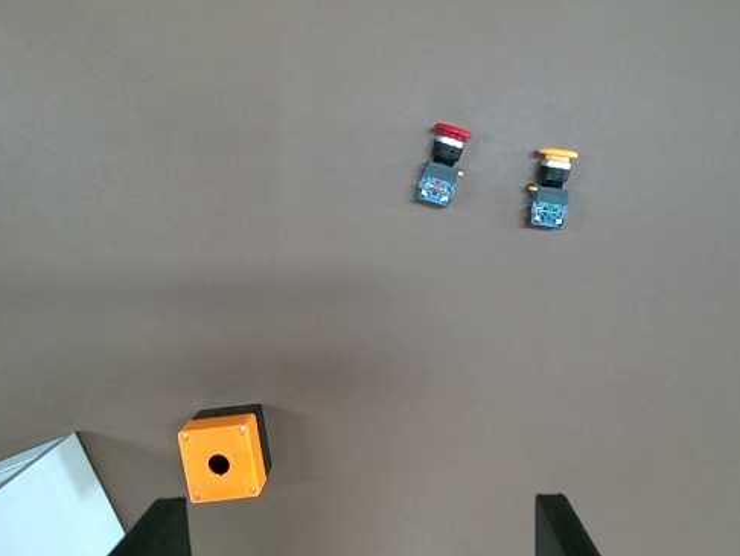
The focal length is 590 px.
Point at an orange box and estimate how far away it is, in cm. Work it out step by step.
Location: (223, 442)
Edge pixels: (182, 459), (268, 448)
Size in pixels = sqrt((268 - 182)**2 + (459 - 448)**2) = 87 px
Physical size ~ 8.6 cm
Depth = focal length * physical size / size in pixels = 590 * 8.6 / 87 = 58.3 cm
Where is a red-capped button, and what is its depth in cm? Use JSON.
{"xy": [443, 128], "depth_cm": 57.2}
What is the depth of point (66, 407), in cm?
64.2
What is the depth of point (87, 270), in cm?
61.8
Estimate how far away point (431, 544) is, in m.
0.665
